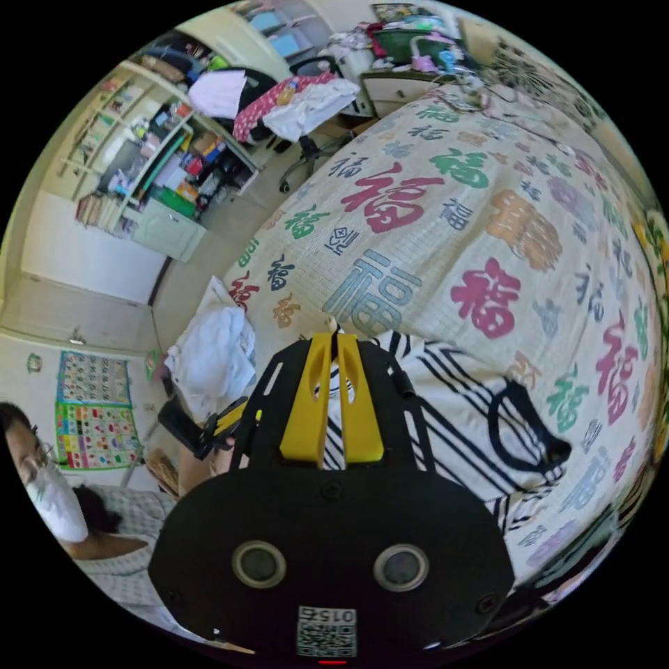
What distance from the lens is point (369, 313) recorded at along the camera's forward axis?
32.8 cm

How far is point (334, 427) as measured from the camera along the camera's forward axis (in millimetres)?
320

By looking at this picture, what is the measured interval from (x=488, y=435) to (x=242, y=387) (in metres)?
0.490

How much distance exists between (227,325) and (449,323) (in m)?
0.400

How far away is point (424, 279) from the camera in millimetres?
298

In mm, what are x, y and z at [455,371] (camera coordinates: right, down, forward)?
(187, 51, 260)

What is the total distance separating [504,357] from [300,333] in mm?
360

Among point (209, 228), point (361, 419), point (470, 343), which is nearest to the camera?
point (361, 419)

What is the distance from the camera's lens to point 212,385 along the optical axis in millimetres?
378

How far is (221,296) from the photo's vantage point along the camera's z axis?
1.531ft

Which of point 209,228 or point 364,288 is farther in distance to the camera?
point 209,228

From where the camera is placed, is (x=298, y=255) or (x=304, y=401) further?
(x=298, y=255)

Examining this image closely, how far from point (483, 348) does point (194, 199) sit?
2.443m

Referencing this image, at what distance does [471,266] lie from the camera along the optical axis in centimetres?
26.4

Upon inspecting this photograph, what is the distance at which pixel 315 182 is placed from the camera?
452 mm

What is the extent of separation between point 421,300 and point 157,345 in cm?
249.5

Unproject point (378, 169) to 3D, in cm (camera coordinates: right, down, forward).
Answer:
(11.5, -41.9, 37.3)

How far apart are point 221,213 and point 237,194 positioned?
9.63 inches

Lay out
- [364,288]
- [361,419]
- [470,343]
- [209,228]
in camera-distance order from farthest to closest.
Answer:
[209,228] → [364,288] → [470,343] → [361,419]

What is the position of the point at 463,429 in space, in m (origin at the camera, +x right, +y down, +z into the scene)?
(0.200, 0.140, 0.240)

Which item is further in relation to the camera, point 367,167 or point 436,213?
point 367,167

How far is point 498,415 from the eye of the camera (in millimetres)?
220

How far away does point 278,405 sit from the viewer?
7.3cm
